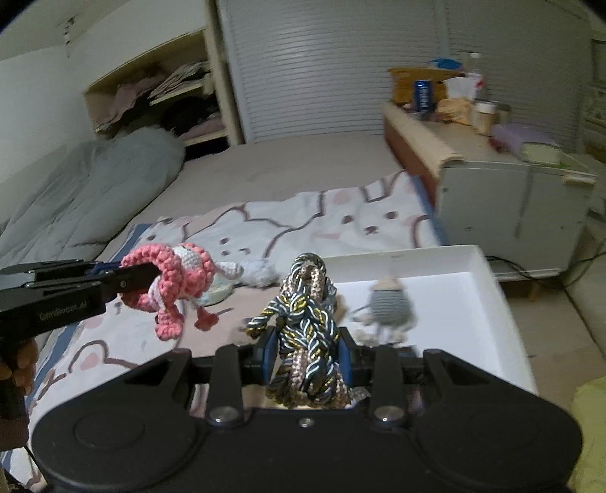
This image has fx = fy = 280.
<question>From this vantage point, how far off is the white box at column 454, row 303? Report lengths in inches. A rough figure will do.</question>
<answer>I'd say 14 inches.</answer>
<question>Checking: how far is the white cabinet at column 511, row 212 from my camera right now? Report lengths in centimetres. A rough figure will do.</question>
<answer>Around 42 centimetres.</answer>
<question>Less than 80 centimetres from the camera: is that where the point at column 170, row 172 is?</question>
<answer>no</answer>
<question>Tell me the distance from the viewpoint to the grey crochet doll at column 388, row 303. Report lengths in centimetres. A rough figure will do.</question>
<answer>Somewhere near 33 centimetres.</answer>
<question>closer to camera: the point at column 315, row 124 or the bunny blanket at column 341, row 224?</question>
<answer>The bunny blanket at column 341, row 224 is closer to the camera.</answer>
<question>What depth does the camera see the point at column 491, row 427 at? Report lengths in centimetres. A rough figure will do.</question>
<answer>The point at column 491, row 427 sits about 4 centimetres away.</answer>
